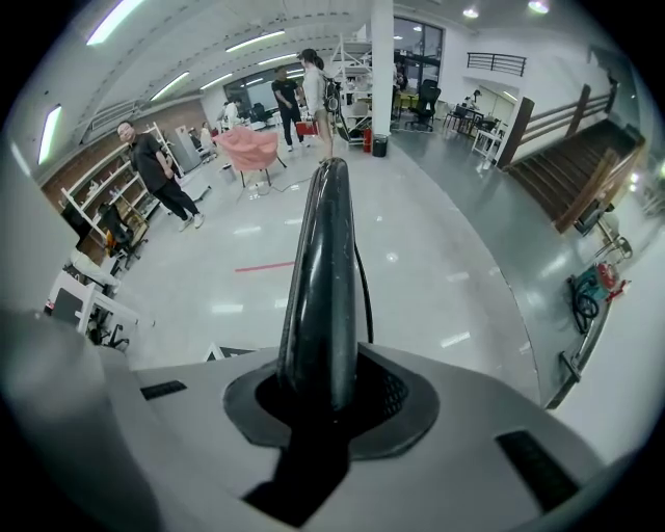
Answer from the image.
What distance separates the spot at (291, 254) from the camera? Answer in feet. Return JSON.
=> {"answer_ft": 4}
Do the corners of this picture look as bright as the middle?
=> No, the corners fade to black around the round, wide-angle view.
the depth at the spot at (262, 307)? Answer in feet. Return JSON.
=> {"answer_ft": 4}
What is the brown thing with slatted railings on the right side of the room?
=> It is a staircase with brown steps and railings.
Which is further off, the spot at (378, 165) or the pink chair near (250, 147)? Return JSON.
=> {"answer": "spot at (378, 165)"}
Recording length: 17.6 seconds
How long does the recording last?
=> 17.6 seconds
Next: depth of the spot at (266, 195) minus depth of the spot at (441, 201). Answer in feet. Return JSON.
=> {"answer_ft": 2}
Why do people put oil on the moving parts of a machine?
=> Oil reduces friction, so the parts move smoothly and wear out more slowly.
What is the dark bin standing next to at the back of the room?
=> A white pillar
